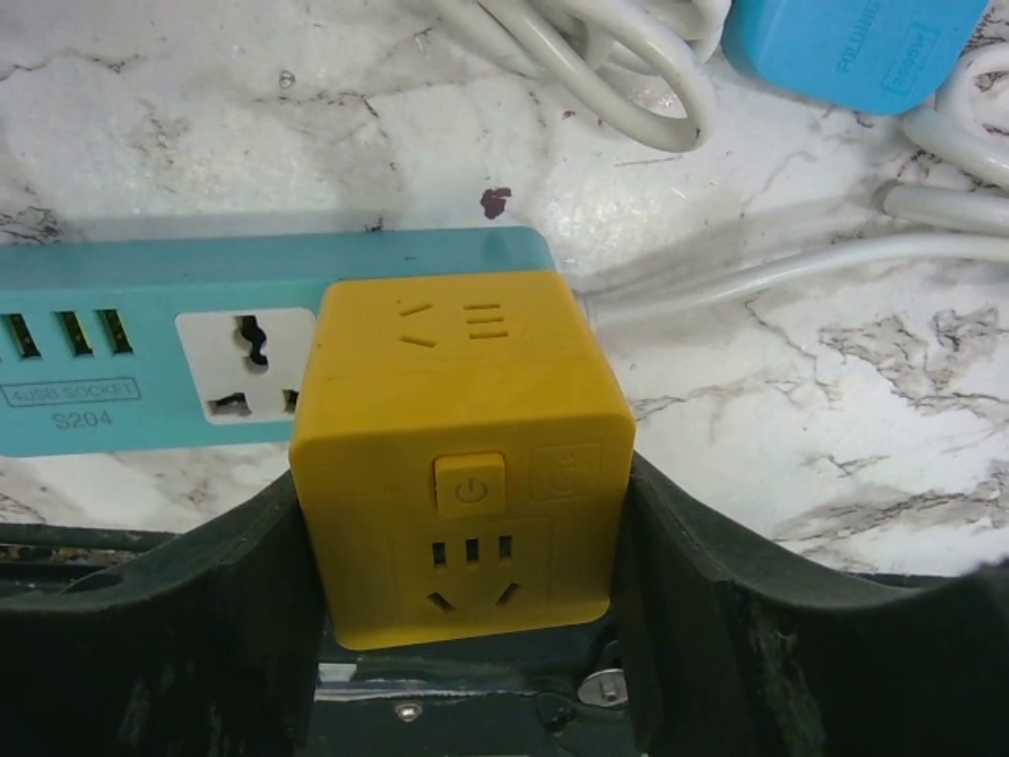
If the lens is focused on the yellow cube adapter, should I tell the photographer to turn the focus farther or nearer to sharpen the teal power strip?
farther
Right or left: which direction should I push the teal power strip to widen its gap from the photo's centre line?
left
Suppose something hits the yellow cube adapter on the side opposite the teal power strip. Does the yellow cube adapter move left or right in the image?
left
